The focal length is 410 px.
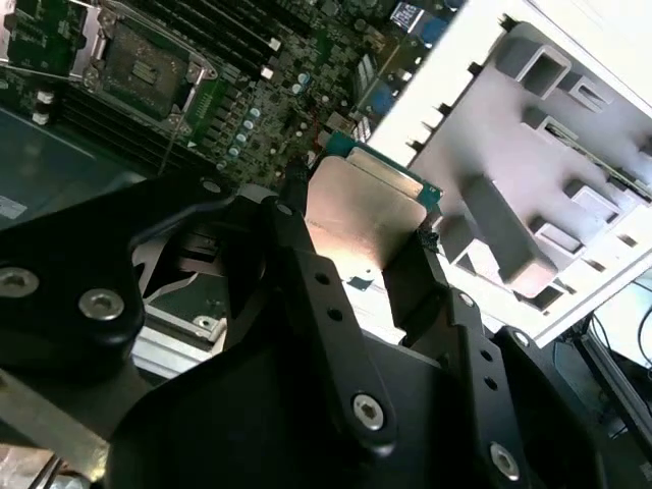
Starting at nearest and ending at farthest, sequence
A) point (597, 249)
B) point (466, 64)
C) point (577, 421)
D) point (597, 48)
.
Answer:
point (577, 421) < point (466, 64) < point (597, 48) < point (597, 249)

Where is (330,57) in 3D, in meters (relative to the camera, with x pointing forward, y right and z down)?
(0.318, 0.005, -0.146)

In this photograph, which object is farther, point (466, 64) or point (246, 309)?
point (466, 64)

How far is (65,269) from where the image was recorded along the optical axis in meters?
0.066

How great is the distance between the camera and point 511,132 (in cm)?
36.1

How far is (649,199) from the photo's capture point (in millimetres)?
366

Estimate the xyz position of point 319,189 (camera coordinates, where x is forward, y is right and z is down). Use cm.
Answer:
(14.0, -0.2, -1.8)

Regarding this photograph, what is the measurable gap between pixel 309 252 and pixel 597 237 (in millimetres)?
430

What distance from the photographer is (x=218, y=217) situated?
0.106m

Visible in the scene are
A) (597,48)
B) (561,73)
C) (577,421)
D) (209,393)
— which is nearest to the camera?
(209,393)

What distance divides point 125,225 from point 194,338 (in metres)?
0.219

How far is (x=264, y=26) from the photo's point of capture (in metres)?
0.306

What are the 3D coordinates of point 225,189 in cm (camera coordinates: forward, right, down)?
(10.8, -2.6, -1.4)

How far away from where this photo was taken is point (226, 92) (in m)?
0.333

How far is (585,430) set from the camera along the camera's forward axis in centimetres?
8.5

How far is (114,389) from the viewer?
0.062 m

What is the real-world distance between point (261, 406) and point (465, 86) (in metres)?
0.349

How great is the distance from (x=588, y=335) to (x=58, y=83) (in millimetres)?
1383

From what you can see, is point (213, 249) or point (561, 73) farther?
point (561, 73)

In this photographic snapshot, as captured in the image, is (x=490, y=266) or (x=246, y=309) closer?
(x=246, y=309)

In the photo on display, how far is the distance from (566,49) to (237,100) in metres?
0.271

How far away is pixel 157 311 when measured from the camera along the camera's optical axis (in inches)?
10.60

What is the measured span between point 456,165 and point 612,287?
10.13 inches
